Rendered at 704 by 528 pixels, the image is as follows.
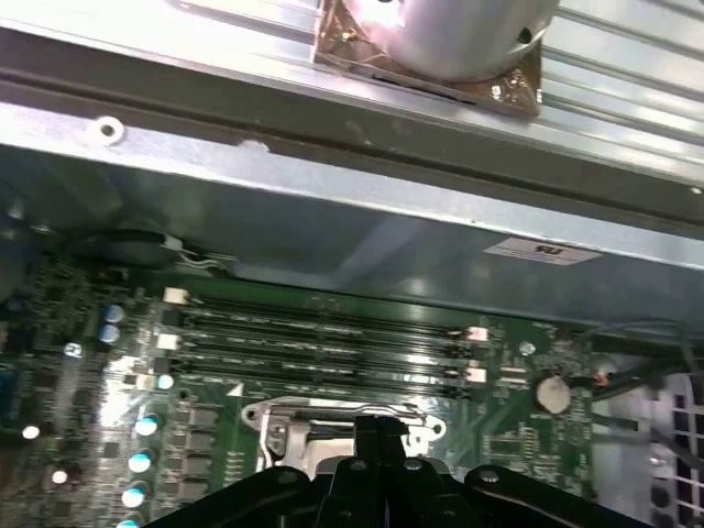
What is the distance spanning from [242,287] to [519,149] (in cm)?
15.9

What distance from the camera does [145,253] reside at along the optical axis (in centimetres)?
18.3

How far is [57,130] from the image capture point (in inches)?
2.68

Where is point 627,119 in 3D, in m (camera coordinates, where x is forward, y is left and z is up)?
(0.326, -0.210, 0.113)

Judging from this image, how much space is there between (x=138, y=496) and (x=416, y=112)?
261 millimetres

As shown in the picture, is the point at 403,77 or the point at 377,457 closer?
the point at 377,457

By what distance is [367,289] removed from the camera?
230 millimetres

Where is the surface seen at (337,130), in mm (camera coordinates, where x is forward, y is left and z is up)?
(77, 2, 24)

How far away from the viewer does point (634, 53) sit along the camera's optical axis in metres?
0.34

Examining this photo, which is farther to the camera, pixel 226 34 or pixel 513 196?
pixel 226 34

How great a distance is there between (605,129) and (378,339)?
0.24 m

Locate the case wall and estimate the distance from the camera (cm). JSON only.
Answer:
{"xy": [330, 197], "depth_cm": 7.6}

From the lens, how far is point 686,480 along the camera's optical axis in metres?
0.25

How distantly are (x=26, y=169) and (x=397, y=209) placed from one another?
3.81 inches

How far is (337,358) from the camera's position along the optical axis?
219mm

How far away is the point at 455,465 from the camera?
8.80 inches

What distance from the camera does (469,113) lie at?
0.968 ft

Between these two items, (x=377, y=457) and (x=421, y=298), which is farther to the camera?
(x=421, y=298)
